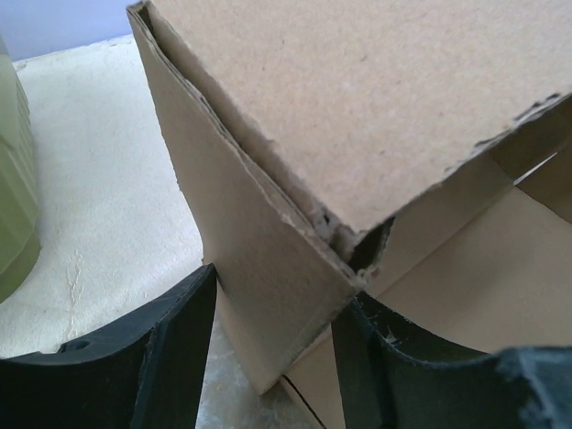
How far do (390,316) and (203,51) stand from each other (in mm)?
78

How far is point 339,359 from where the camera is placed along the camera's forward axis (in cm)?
12.3

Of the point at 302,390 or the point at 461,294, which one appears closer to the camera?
the point at 302,390

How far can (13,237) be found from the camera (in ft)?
0.656

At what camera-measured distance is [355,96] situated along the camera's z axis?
0.222 ft

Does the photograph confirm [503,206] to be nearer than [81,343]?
No

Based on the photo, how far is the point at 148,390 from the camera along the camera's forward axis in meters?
0.076

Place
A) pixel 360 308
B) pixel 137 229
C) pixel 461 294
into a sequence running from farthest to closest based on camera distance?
pixel 137 229 → pixel 461 294 → pixel 360 308

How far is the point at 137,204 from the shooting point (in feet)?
0.902

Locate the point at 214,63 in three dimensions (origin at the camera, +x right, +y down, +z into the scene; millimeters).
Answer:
(-15, -31, 74)

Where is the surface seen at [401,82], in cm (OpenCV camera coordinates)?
(2.2, -2.6, 6.9)

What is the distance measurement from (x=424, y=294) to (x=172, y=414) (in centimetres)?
18.5

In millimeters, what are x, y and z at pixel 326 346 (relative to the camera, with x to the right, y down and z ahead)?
(24, 78, 212)

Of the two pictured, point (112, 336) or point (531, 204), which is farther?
point (531, 204)

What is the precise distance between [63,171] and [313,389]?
0.837ft

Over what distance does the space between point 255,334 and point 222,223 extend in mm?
52

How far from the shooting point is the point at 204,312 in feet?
0.412

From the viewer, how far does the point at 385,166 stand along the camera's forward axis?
6.1 centimetres

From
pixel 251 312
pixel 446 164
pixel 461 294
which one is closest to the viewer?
pixel 446 164

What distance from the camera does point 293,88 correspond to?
0.227 ft

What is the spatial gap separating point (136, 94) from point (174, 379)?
1.157 feet

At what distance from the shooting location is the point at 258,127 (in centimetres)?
6.6

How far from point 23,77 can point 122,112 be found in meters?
0.127
